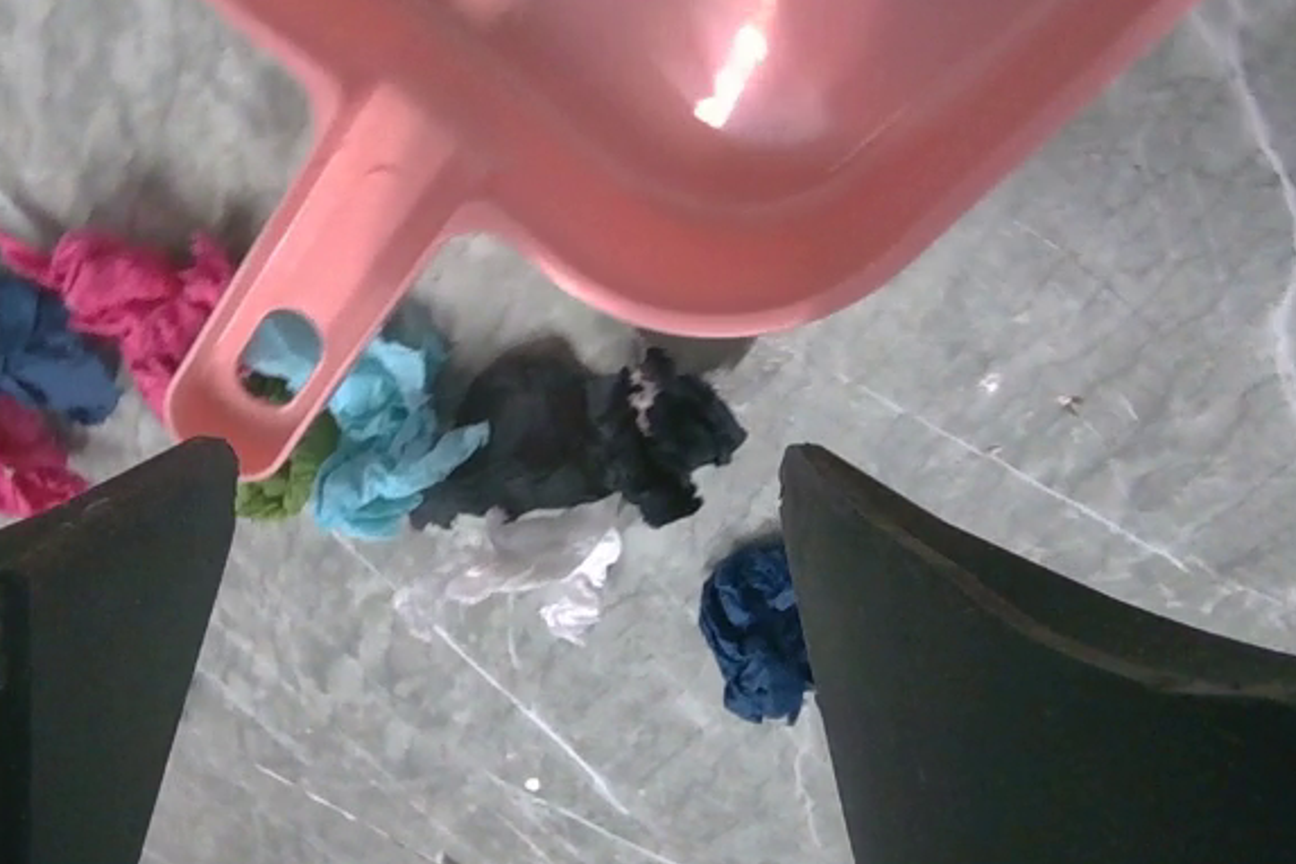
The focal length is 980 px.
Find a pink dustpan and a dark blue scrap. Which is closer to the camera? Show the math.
Pink dustpan: at (686, 32), depth ≈ 16.8 cm
Dark blue scrap: at (752, 618), depth ≈ 23.4 cm
Compare the depths: 16.8 < 23.4
Closer: pink dustpan
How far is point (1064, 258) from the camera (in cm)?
17.8
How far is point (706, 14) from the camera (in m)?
0.165
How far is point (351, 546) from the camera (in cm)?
27.9
